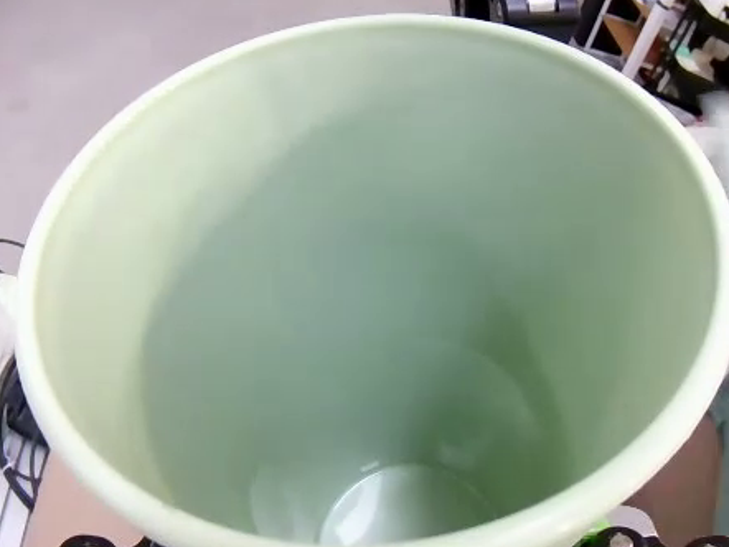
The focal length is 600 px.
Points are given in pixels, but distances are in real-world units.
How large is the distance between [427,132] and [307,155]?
26 millimetres

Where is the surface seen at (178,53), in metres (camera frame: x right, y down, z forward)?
(-0.747, -0.879, 2.212)

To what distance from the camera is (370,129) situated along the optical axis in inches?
4.85

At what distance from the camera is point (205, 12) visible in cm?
245.2

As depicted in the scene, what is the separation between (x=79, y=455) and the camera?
0.197 ft

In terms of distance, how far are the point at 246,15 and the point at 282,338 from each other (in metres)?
2.650

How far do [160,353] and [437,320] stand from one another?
2.71 inches

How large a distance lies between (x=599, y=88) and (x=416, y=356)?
87 mm

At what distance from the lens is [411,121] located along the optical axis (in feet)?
0.398

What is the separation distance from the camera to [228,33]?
235.4 cm

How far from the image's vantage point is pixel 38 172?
1731 mm

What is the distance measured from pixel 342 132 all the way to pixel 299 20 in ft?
8.650

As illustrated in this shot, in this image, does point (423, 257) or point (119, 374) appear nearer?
point (119, 374)

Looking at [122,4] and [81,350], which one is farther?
[122,4]

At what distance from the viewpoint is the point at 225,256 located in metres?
0.126

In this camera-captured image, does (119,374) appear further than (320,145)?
No

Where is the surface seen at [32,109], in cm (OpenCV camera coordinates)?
(-121.8, -60.0, 190.4)

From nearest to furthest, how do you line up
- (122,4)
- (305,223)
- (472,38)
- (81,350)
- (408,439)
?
(81,350)
(472,38)
(305,223)
(408,439)
(122,4)

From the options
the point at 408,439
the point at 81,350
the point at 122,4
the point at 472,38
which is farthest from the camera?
the point at 122,4

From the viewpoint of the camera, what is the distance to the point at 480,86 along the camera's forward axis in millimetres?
111

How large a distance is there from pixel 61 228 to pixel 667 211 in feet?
0.314

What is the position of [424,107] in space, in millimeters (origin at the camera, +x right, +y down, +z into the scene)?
(12, -34, 119)

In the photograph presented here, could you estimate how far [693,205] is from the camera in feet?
0.255
